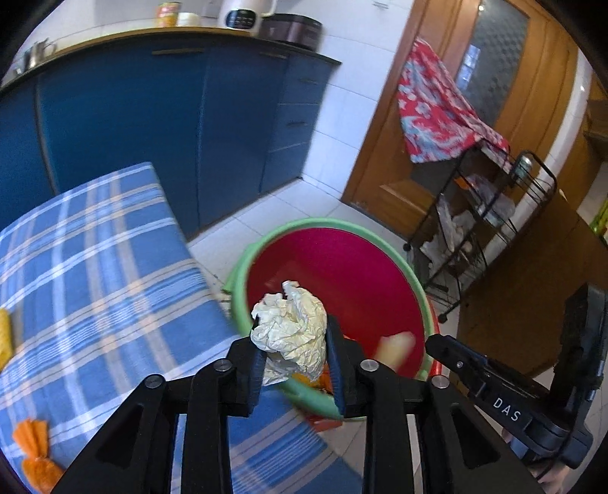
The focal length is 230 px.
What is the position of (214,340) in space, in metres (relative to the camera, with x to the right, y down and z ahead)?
(-0.062, 0.059, 0.156)

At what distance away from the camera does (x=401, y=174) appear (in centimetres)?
107.7

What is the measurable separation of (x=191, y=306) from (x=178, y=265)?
0.044 metres

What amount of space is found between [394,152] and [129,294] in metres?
1.215

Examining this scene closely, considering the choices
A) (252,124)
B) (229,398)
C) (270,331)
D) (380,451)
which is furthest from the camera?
(252,124)

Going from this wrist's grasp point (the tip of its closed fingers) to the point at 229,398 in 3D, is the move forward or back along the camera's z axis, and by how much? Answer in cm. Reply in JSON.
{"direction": "back", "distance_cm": 6.6}

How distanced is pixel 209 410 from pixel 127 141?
64.8 cm

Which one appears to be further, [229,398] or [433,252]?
[433,252]

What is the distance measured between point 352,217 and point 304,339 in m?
1.253

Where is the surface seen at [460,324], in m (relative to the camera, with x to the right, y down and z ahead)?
(0.787, 0.316, 0.912)

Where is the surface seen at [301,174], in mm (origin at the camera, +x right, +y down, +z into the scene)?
(17, -528, 1392)

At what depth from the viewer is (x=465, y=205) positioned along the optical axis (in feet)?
3.062

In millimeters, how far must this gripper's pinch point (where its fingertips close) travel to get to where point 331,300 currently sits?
279

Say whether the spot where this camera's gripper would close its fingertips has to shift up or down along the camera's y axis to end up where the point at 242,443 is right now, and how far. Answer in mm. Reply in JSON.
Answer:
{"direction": "down", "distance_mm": 82}

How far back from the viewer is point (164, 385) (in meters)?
0.061

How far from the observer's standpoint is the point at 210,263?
871mm

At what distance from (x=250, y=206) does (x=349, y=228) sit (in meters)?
0.909

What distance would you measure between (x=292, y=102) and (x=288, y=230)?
89.0 centimetres

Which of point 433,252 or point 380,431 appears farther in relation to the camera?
point 433,252

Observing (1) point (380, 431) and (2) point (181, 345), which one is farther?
(2) point (181, 345)

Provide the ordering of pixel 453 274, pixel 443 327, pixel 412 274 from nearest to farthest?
pixel 412 274
pixel 443 327
pixel 453 274

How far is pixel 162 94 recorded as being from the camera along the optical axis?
41.5 cm

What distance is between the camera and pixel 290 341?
0.302 feet

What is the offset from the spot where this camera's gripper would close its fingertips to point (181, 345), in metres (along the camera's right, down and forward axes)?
(-0.085, 0.028, 0.016)

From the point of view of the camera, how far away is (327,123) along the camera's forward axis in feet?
3.729

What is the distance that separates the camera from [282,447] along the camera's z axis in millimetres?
116

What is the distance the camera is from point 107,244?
180 millimetres
